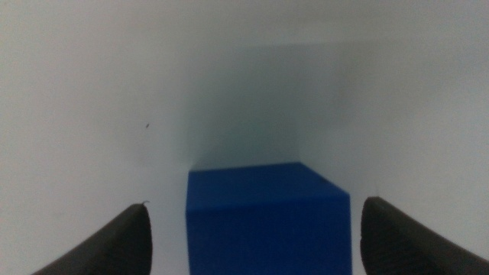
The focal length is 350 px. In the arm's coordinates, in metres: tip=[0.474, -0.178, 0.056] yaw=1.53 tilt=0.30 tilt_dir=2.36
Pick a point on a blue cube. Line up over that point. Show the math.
Blue cube: at (267, 213)
Where the gripper would land: (255, 227)
Error right in the picture ≈ 0.003 m
Error up in the picture ≈ 0.007 m
Picture right, in the arm's axes = (cos(yaw), sin(yaw)) = (cos(1.53), sin(1.53)) = (0.041, 0.999)
Picture up, in the arm's axes = (-sin(yaw), cos(yaw)) = (-0.999, 0.041)
Move = error right · picture right + error up · picture up = 0.003 · (0.041, 0.999) + 0.007 · (-0.999, 0.041) = (-0.007, 0.003) m
Goal = tip + move = (0.474, -0.178) + (-0.007, 0.003) = (0.467, -0.175) m
Distance to move = √((-0.007)² + 0.003²) = 0.008 m
Lined up before the move (within 0.02 m)? 0.008 < 0.02, so yes
